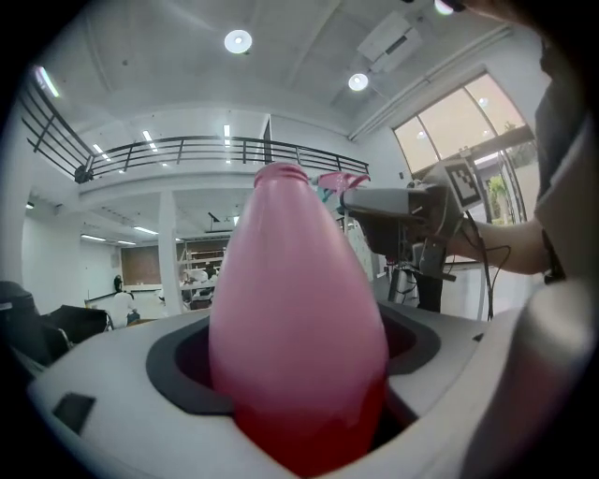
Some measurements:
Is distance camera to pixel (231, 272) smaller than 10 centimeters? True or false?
True.
